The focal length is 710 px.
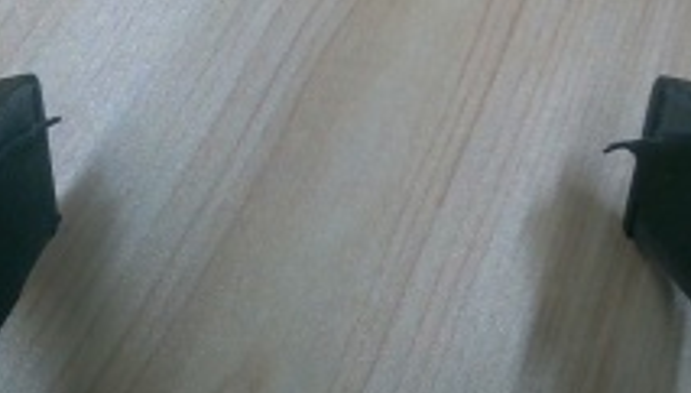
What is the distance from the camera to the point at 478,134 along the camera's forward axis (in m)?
0.11

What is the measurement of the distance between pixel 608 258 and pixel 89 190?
2.94 inches

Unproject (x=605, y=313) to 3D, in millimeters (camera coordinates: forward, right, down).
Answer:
(101, 35, 16)

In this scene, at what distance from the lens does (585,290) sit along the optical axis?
10.2 centimetres

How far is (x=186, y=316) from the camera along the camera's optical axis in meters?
0.10

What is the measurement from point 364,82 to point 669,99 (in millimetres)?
43

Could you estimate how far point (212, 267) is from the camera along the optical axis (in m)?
0.10

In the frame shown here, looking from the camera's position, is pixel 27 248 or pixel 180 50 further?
pixel 180 50

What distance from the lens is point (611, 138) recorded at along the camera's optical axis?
10.9cm

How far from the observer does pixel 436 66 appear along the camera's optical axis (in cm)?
11.1

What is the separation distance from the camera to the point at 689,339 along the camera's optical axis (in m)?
0.10

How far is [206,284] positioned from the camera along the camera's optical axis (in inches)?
3.83

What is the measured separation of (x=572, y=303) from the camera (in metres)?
0.10

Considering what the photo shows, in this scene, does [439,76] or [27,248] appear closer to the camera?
[27,248]

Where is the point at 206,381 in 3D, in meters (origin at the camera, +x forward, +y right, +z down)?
(0.093, -0.018, 0.024)

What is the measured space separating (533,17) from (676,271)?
48mm

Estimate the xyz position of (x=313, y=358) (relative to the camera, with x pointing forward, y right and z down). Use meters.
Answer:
(0.096, -0.004, 0.021)

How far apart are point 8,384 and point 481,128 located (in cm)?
7.5

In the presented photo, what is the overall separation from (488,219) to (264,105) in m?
0.04

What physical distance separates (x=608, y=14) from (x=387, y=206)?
1.98 inches
